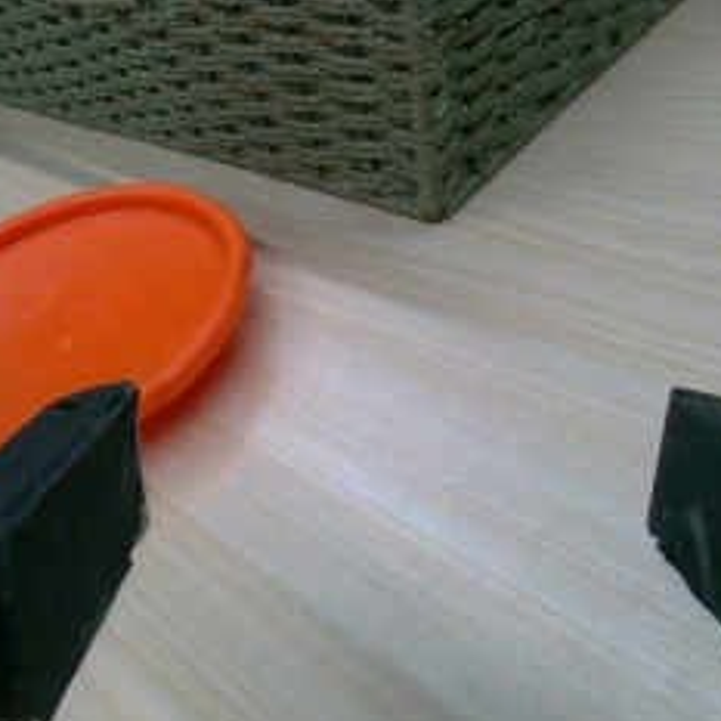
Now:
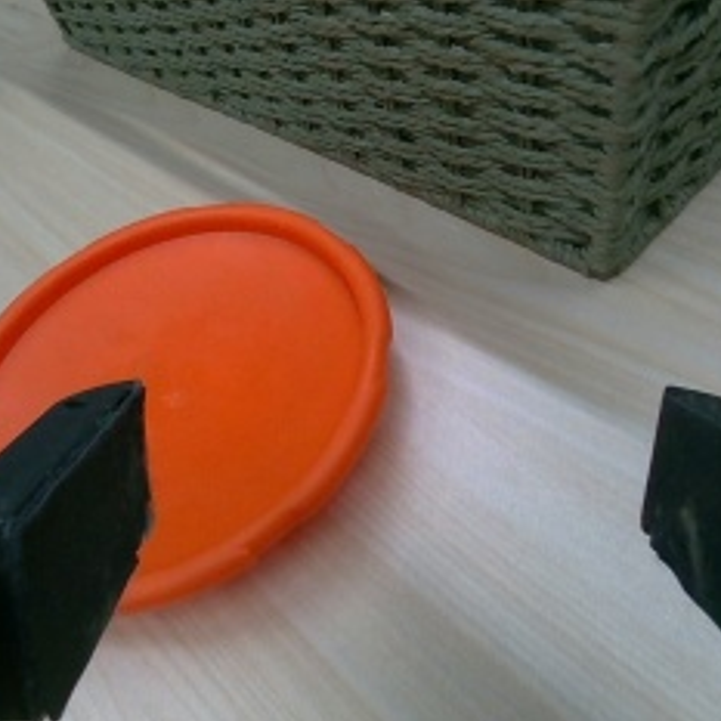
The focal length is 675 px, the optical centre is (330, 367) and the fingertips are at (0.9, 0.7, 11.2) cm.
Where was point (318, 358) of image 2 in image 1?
[193, 294]
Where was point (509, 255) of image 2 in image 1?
[360, 214]
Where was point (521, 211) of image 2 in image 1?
[364, 172]
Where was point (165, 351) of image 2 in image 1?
[61, 308]
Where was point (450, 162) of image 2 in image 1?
[305, 140]
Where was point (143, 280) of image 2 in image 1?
[41, 255]
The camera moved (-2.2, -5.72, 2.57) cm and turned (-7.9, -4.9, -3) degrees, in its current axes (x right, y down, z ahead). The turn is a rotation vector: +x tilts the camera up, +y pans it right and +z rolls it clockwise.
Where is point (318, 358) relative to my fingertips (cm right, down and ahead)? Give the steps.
Match in image 1: (193, 294)
Lens distortion: small
Without the rotation = (193, 294) rotated by (7.9, 4.9, 3) degrees = (256, 194)
Shift in y = 194 - 358 = -164 px
Pixels from centre = 194 - 367 = -173 px
Depth = (focal length * move down - pixels from centre * move ahead) / shift = (675 * (-5.72) - (-173) * 2.57) / (-164) = (-3861 - (-444.61)) / (-164) = -3416.39 / (-164) = 20.8 cm
Right of the camera = (x - centre x) * depth / focal length = (318 - 330) * 20.8 / 675 = -0.4 cm
Down from the camera = (y - centre y) * depth / focal length = (358 - 367) * 20.8 / 675 = -0.3 cm
From the fingertips = (right, down, depth) - fingertips = (-0.4, -0.3, 20.8) - (0.9, 0.7, 11.2) = (-1.3, -1.0, 9.6) cm
Would the fingertips close on that exact spot? no
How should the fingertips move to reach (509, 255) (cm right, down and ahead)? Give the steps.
Match in image 1: (360, 214)
Lens distortion: small
Without the rotation = (360, 214) rotated by (7.9, 4.9, 3) degrees = (432, 114)
Shift in y = 114 - 255 = -141 px
Pixels from centre = 114 - 367 = -253 px
Depth = (focal length * move down - pixels from centre * move ahead) / shift = (675 * (-5.72) - (-253) * 2.57) / (-141) = (-3861 - (-650.21)) / (-141) = -3210.79 / (-141) = 22.8 cm
Right of the camera = (x - centre x) * depth / focal length = (509 - 330) * 22.8 / 675 = 6.0 cm
Down from the camera = (y - centre y) * depth / focal length = (255 - 367) * 22.8 / 675 = -3.8 cm
From the fingertips = (right, down, depth) - fingertips = (6.0, -3.8, 22.8) - (0.9, 0.7, 11.2) = (5.1, -4.5, 11.6) cm
Would the fingertips close on that exact spot? no
